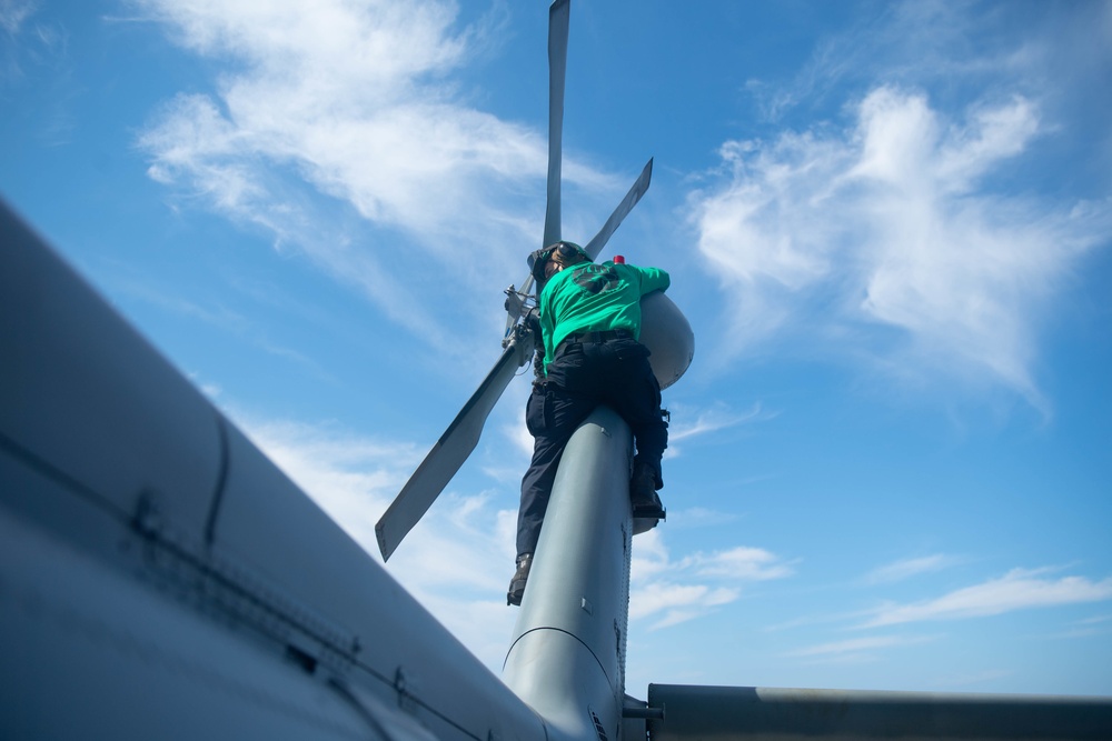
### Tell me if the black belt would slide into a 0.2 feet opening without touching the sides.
yes

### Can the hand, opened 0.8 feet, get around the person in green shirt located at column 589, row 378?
no

